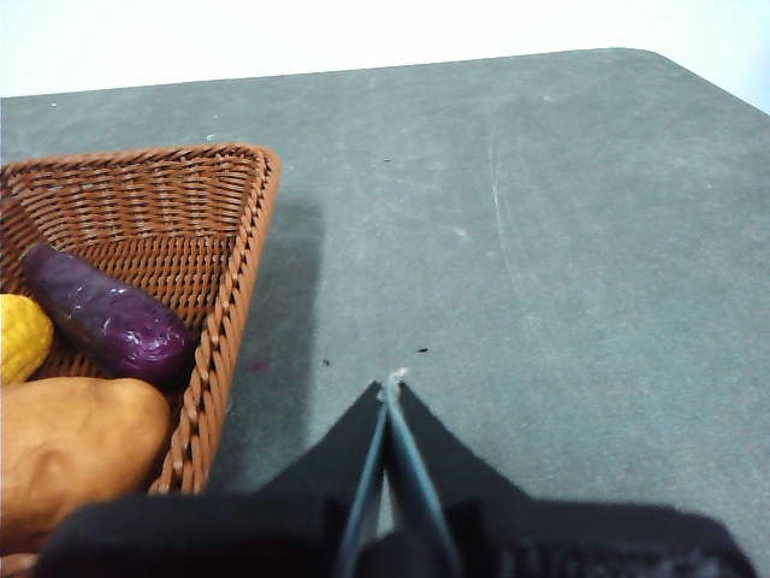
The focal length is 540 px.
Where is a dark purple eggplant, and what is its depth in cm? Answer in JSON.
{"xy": [113, 322], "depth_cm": 24.3}
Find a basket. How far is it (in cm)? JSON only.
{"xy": [172, 222], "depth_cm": 37.0}
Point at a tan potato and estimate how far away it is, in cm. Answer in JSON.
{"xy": [84, 438], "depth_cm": 18.2}
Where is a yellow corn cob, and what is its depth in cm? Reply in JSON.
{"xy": [28, 328], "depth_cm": 25.4}
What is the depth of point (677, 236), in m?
0.37
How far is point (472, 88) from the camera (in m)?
0.62
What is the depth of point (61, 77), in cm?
67.2
